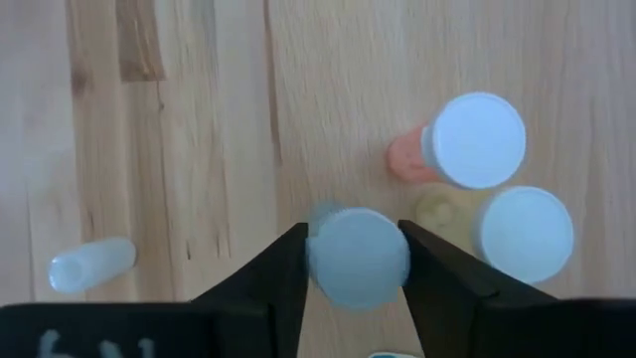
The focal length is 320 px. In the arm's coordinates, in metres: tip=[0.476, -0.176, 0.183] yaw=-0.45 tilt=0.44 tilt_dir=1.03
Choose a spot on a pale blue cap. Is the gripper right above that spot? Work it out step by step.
Pale blue cap: at (358, 258)
Going straight down, the gripper lands at: (352, 236)
Error right in the picture ≈ -0.001 m
Error up in the picture ≈ -0.004 m
Picture right, in the arm's axes = (cos(yaw), sin(yaw)) = (cos(-0.45), sin(-0.45)) = (0.900, -0.435)
Picture up, in the arm's axes = (-sin(yaw), cos(yaw)) = (0.435, 0.900)
Move = error right × picture right + error up × picture up = -0.001 × (0.900, -0.435) + (-0.004) × (0.435, 0.900) = (-0.003, -0.003) m
Target = tip + move = (0.476, -0.176) + (-0.003, -0.003) = (0.473, -0.179) m
Distance to move = √((-0.003)² + (-0.003)²) = 0.004 m
Lined up (within 0.02 m)? 0.004 < 0.02, so yes
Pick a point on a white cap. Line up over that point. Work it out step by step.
White cap: at (525, 235)
Going straight down, the gripper lands at: (352, 236)
Error right in the picture ≈ 0.046 m
Error up in the picture ≈ 0.002 m
Picture right, in the arm's axes = (cos(yaw), sin(yaw)) = (cos(-0.45), sin(-0.45)) = (0.900, -0.435)
Picture up, in the arm's axes = (-sin(yaw), cos(yaw)) = (0.435, 0.900)
Move = error right × picture right + error up × picture up = 0.046 × (0.900, -0.435) + 0.002 × (0.435, 0.900) = (0.042, -0.018) m
Target = tip + move = (0.476, -0.176) + (0.042, -0.018) = (0.518, -0.194) m
Distance to move = √(0.042² + (-0.018)²) = 0.046 m
Lined up already (within 0.02 m)? 0.046 ≥ 0.02, so no
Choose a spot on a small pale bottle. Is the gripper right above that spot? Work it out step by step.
Small pale bottle: at (92, 265)
Going straight down, the gripper lands at: (352, 236)
Error right in the picture ≈ -0.169 m
Error up in the picture ≈ -0.034 m
Picture right, in the arm's axes = (cos(yaw), sin(yaw)) = (cos(-0.45), sin(-0.45)) = (0.900, -0.435)
Picture up, in the arm's axes = (-sin(yaw), cos(yaw)) = (0.435, 0.900)
Move = error right × picture right + error up × picture up = -0.169 × (0.900, -0.435) + (-0.034) × (0.435, 0.900) = (-0.167, 0.043) m
Target = tip + move = (0.476, -0.176) + (-0.167, 0.043) = (0.309, -0.133) m
Distance to move = √((-0.167)² + 0.043²) = 0.172 m
Lined up (within 0.02 m)? 0.172 ≥ 0.02, so no
